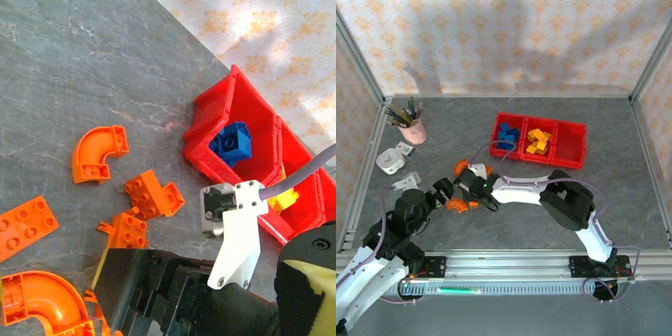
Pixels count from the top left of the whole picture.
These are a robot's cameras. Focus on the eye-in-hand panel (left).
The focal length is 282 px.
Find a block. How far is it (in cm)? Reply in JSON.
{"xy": [152, 194], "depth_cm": 29.4}
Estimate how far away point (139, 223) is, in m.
0.280
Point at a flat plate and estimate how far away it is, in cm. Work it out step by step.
Location: (11, 227)
Opposite edges: (4, 213), (22, 248)
Span in pixels = sqrt((22 - 4)^2 + (248 - 213)^2) = 39 px
Real span ≈ 3.1 cm
Depth = focal length * real span / span in pixels = 282 * 3.1 / 39 = 22.4 cm
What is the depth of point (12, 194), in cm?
23.7
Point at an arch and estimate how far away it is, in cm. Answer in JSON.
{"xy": [97, 151], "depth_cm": 29.4}
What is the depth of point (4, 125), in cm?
25.4
